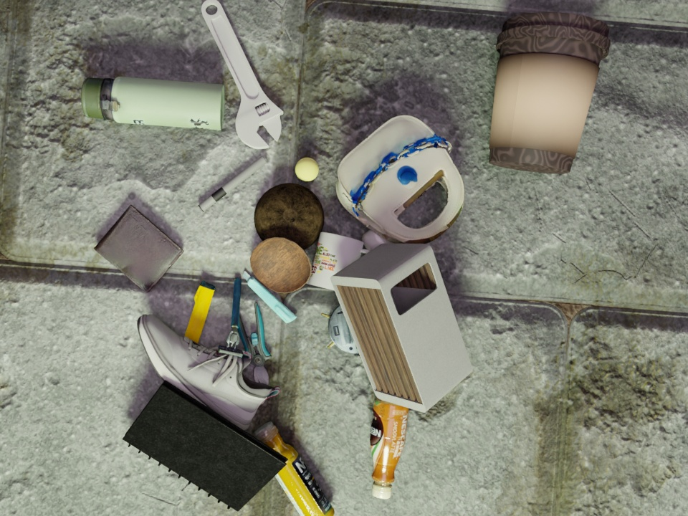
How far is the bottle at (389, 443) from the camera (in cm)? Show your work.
Edges: (391, 403), (380, 499)
True size across the line of sight ≈ 16.1 cm
Size in pixels = √((391 - 380)² + (499 - 403)²) = 97 px
Focal length ≈ 660 px
Distance from the camera = focal length · true size / size in pixels = 660 · 16.1 / 97 = 109.5 cm
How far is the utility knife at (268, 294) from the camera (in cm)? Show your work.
Edges: (243, 271), (292, 321)
True size across the line of sight ≈ 12.0 cm
Size in pixels = √((292 - 243)² + (321 - 271)²) = 70 px
Distance from the camera = focal length · true size / size in pixels = 660 · 12.0 / 70 = 113.1 cm
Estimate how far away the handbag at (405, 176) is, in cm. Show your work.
Edges: (357, 145), (454, 221)
True size across the line of sight ≈ 20.1 cm
Size in pixels = √((454 - 357)² + (221 - 145)²) = 123 px
Distance from the camera = focal length · true size / size in pixels = 660 · 20.1 / 123 = 107.9 cm
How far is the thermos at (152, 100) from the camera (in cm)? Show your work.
Edges: (80, 96), (223, 107)
True size across the line of sight ≈ 23.7 cm
Size in pixels = √((223 - 80)² + (107 - 96)²) = 143 px
Distance from the camera = focal length · true size / size in pixels = 660 · 23.7 / 143 = 109.4 cm
